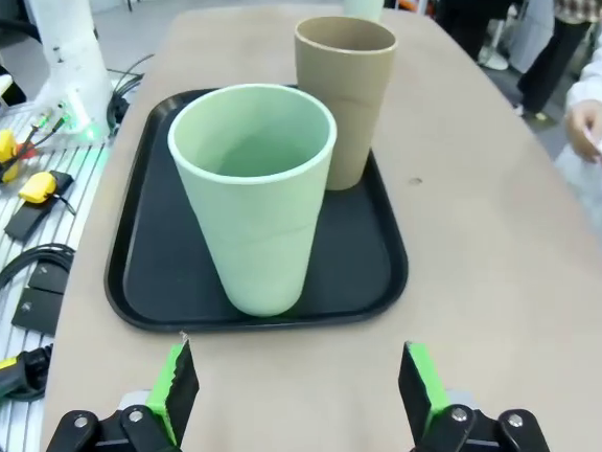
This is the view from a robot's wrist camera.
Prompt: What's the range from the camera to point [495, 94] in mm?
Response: 558 millimeters.

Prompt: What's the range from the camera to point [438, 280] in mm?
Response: 325 millimeters.

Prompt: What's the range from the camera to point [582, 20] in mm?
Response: 1427 millimeters.

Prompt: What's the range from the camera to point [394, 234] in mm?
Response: 335 millimeters.

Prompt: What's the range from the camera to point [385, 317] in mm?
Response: 300 millimeters.

